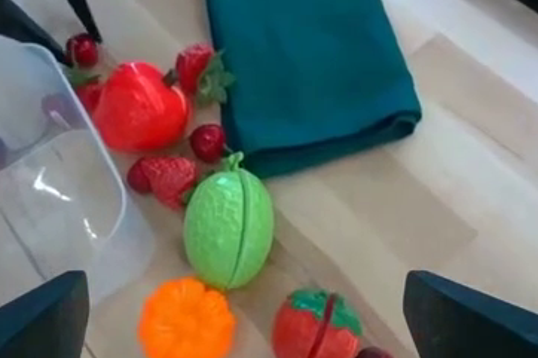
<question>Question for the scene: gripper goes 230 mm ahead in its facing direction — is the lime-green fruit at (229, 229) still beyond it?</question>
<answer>no</answer>
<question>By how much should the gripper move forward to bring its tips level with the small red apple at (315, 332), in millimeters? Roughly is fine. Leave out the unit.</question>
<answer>103</answer>
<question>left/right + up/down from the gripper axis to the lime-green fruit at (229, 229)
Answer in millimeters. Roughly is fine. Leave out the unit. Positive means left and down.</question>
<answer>(4, 44)</answer>
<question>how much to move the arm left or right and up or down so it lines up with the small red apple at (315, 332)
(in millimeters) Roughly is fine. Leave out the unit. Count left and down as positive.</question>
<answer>(-38, 82)</answer>
